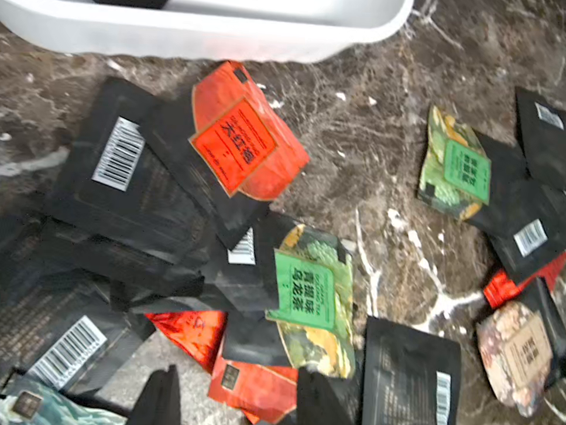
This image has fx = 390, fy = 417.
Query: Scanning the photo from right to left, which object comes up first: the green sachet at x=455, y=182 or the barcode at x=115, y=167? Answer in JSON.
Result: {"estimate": "the green sachet"}
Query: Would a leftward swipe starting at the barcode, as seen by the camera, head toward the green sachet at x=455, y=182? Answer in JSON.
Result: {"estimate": "no"}
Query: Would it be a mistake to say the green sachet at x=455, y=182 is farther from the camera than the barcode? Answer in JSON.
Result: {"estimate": "no"}
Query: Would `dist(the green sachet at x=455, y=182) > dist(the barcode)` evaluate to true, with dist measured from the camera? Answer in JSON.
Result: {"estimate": "yes"}
